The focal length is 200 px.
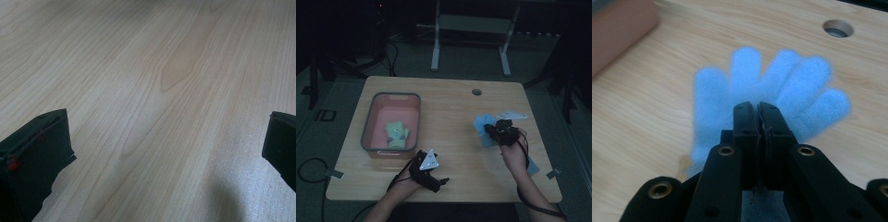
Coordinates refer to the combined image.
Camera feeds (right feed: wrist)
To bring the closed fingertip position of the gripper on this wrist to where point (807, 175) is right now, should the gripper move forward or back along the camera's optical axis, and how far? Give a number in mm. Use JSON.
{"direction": "back", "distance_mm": 52}

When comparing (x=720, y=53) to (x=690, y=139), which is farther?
(x=720, y=53)

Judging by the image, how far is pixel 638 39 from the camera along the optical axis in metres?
0.315

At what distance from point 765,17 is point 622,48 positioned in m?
0.240

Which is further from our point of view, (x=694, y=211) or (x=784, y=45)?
(x=784, y=45)

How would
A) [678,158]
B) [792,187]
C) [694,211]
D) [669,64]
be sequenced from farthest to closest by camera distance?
1. [669,64]
2. [678,158]
3. [792,187]
4. [694,211]

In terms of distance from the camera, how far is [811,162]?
0.067 metres

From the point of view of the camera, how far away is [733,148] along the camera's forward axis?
74mm

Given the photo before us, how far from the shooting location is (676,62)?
29.4 centimetres

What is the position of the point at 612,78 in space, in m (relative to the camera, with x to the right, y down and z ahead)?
(-0.180, -0.047, 0.278)

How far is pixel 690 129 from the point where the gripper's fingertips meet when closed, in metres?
0.138

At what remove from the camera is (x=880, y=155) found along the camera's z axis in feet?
0.718

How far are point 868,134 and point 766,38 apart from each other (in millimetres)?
200

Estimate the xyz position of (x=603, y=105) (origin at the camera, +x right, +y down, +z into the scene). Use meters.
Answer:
(-0.176, -0.008, 0.253)

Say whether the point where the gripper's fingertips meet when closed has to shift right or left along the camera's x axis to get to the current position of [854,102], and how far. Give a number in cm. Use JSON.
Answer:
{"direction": "right", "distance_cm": 13.9}

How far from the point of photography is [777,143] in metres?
0.078

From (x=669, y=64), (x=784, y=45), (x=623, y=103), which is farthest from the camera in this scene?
(x=784, y=45)

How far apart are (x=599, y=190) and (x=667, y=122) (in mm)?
95

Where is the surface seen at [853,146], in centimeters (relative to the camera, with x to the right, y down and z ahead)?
(12.5, 3.9, 22.4)

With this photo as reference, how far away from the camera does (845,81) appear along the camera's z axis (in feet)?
0.905

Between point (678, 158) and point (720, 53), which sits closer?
point (678, 158)

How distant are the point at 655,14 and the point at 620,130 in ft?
0.669

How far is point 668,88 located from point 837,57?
0.248 metres

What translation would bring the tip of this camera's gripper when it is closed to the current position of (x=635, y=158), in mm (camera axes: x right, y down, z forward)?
(-119, 46, 102)

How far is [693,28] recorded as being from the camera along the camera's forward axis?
0.339m

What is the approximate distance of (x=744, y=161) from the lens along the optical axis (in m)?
0.079
